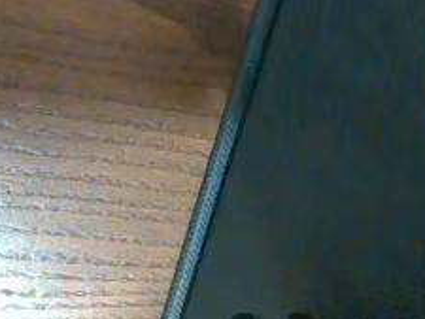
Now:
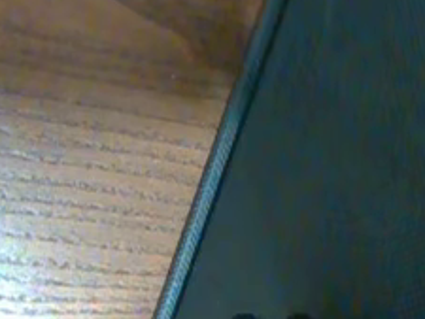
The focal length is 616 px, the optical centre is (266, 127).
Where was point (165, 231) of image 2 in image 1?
[172, 222]
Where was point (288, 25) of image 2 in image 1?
[287, 9]
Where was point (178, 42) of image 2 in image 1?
[177, 30]
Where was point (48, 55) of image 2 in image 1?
[46, 48]
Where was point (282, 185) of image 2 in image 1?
[287, 171]
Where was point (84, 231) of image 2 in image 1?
[90, 224]
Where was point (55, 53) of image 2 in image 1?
[54, 46]
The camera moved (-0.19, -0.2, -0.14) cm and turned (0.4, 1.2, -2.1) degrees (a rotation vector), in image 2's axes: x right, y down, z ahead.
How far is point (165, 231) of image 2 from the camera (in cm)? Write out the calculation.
Match in image 1: (172, 222)
Lens distortion: small
With the camera's turn undone = (172, 222) rotated by (-0.4, -1.2, 2.1) degrees = (155, 223)
Parallax in x = 155 − 165 = -10 px
Pixels from centre = 155 − 266 = -111 px
Depth = (focal length × move right − pixels from centre × move ahead) ÷ parallax = (616 × (-0.19) − (-111) × (-0.14)) ÷ (-10) = (-117.04 − 15.54) ÷ (-10) = -132.58 ÷ (-10) = 13.3 cm
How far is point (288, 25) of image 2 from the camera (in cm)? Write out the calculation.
Match in image 1: (287, 9)
Lens distortion: small
With the camera's turn undone = (287, 9) rotated by (-0.4, -1.2, 2.1) degrees = (278, 14)
Parallax in y = 14 − 25 = -11 px
Pixels from centre = 14 − 127 = -113 px
Depth = (focal length × move down − pixels from centre × move ahead) ÷ parallax = (616 × (-0.2) − (-113) × (-0.14)) ÷ (-11) = (-123.2 − 15.82) ÷ (-11) = -139.02 ÷ (-11) = 12.6 cm
